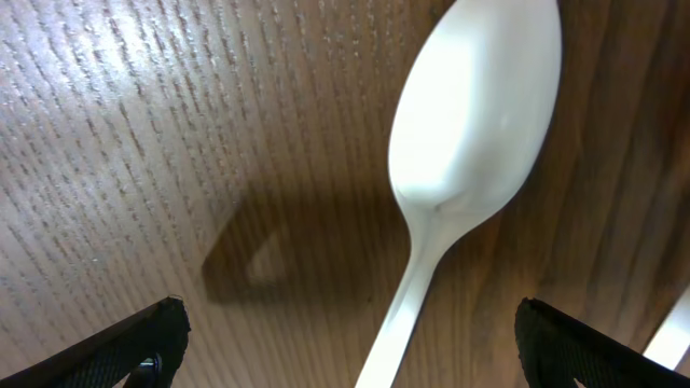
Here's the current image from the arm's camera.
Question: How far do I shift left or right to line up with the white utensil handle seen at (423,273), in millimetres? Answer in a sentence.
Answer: To be in line with the white utensil handle seen at (423,273), the fingertips should slide 23 mm to the right.

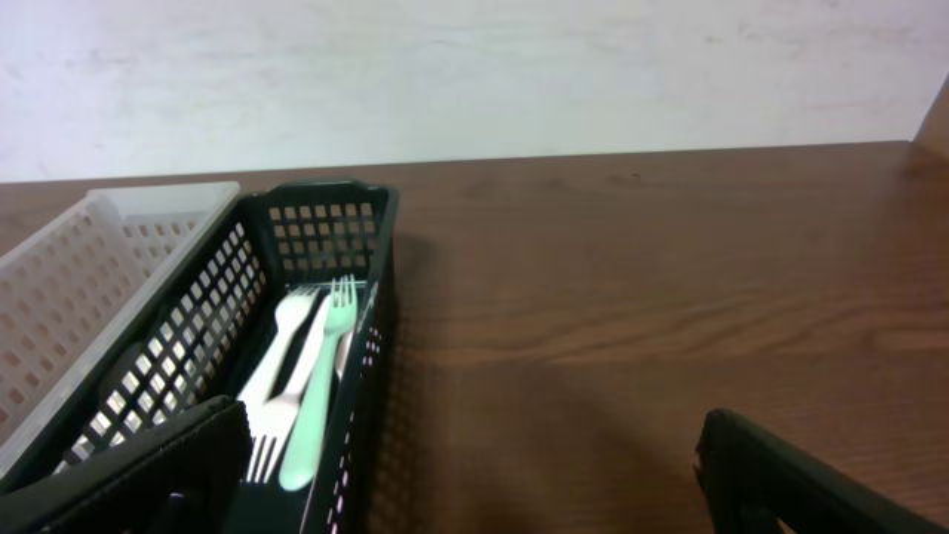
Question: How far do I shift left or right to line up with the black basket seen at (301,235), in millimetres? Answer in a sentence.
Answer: To be in line with the black basket seen at (301,235), the fingertips should slide 129 mm to the left.

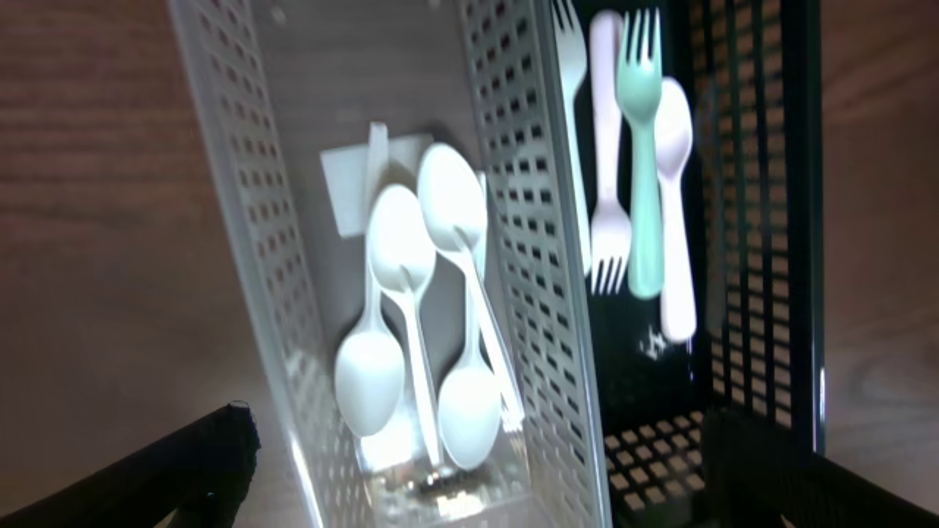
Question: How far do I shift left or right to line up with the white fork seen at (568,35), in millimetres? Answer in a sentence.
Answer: To be in line with the white fork seen at (568,35), the fingertips should slide 50 mm to the right.

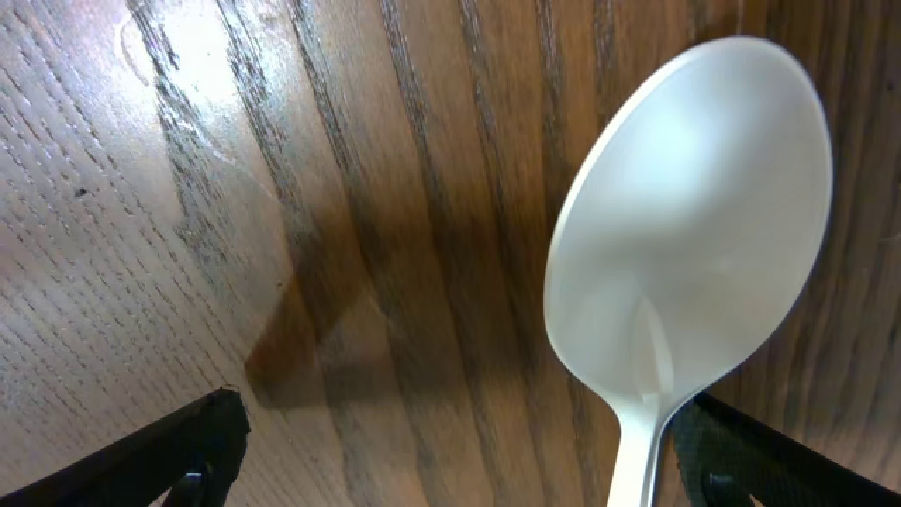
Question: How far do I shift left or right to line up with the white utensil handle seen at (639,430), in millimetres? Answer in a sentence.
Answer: To be in line with the white utensil handle seen at (639,430), the fingertips should slide 38 mm to the right.

